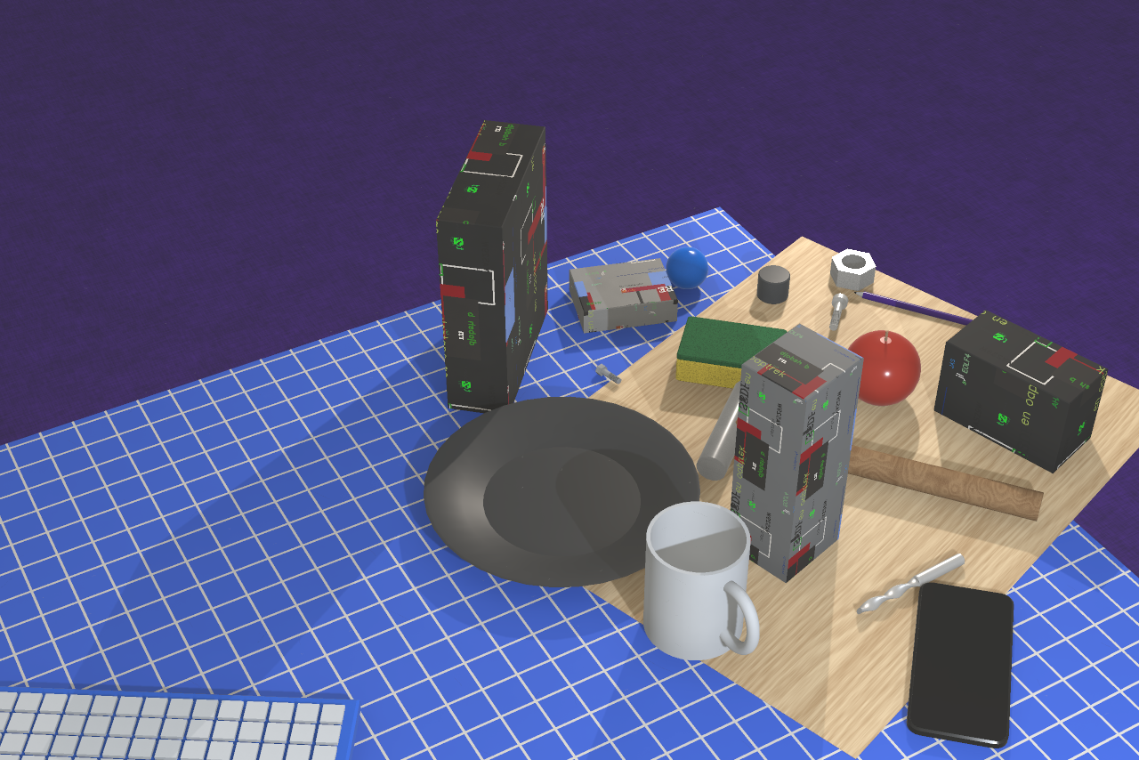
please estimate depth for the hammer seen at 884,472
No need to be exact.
1.4 meters
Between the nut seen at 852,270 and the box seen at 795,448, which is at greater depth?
the nut
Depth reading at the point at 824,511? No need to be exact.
1.4 meters
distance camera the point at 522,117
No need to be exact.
3.5 meters
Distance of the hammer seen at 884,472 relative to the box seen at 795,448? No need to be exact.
0.2 meters
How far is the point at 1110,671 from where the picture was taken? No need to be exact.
1.3 meters
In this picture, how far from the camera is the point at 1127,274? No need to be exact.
3.0 meters
